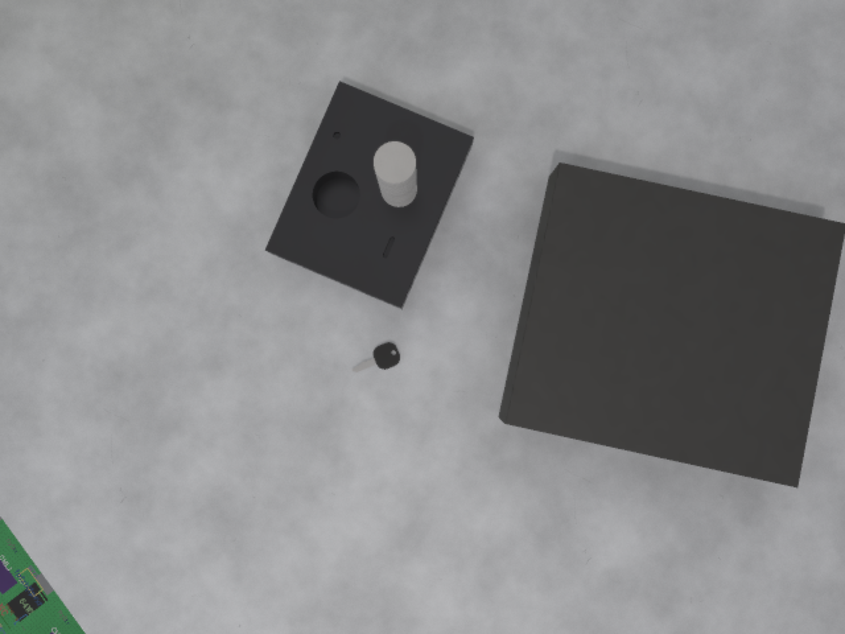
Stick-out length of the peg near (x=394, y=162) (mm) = 68 millimetres
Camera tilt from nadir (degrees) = 3 deg
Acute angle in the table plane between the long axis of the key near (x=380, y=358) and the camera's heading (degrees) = 69 deg
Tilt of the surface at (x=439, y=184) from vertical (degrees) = 90 deg
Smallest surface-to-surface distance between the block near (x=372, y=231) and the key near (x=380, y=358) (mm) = 29 millimetres
